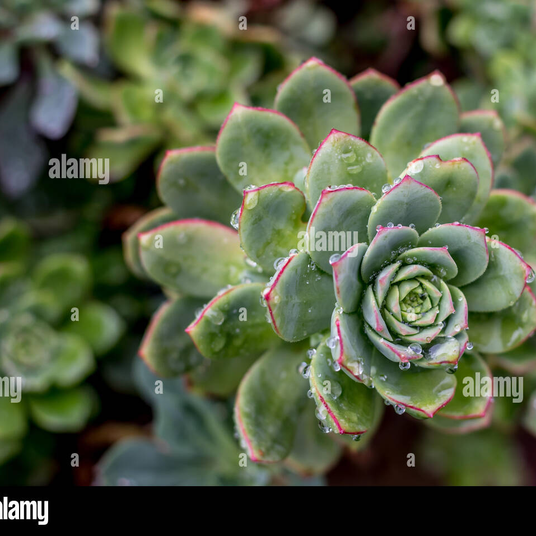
The succulent leaf @ (x=414, y=120) width?
[A] 5.4 cm [B] 2.7 cm
B
The green leaf @ (x=271, y=402) less wide than 5 cm?
[A] No [B] Yes
B
Using depth, how far is the green leaf @ (x=271, y=402) from the succulent leaf @ (x=414, y=120)?
[A] 4.8 cm [B] 2.4 cm [C] 9.8 cm [D] 20.1 cm
C
